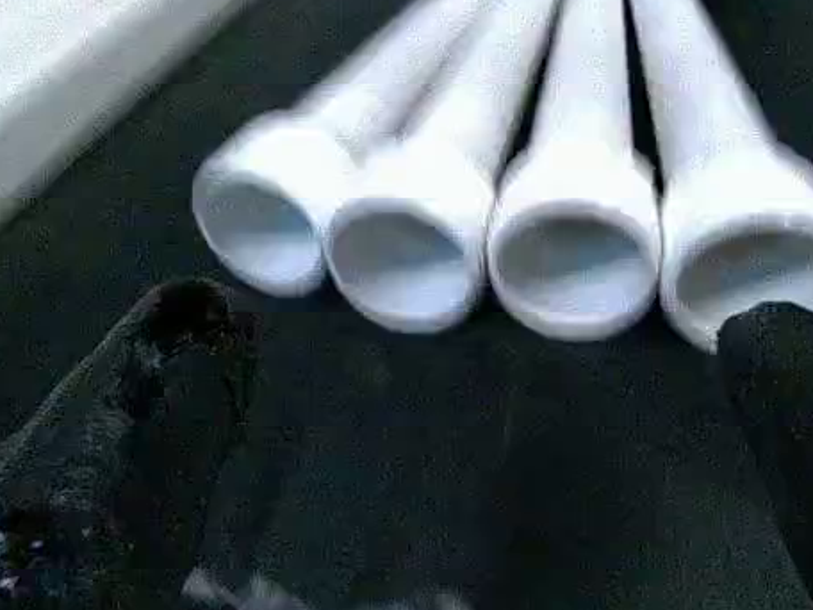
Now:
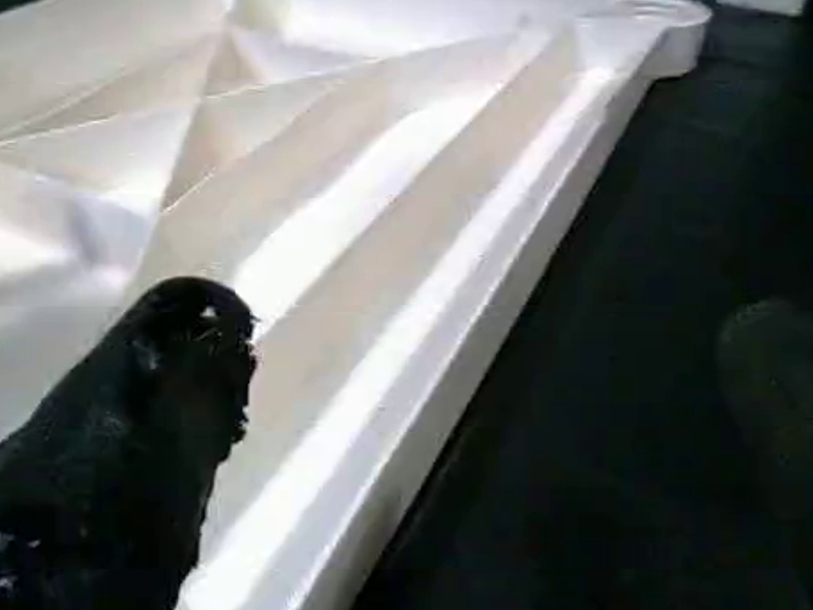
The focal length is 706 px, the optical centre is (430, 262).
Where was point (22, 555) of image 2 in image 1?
on the gripper
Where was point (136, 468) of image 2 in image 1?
on the gripper
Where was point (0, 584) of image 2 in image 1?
on the gripper
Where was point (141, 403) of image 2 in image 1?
on the gripper
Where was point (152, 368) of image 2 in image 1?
on the gripper
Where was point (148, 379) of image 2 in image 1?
on the gripper
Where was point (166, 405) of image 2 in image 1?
on the gripper
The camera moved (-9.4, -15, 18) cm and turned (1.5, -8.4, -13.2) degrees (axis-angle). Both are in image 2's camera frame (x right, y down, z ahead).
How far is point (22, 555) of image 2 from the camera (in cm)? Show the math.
Same point in image 1: it moves with the camera, so can't triangulate
Depth ≈ 5.4 cm
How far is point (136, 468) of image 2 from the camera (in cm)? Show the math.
Same point in image 1: it moves with the camera, so can't triangulate
Depth ≈ 6.8 cm
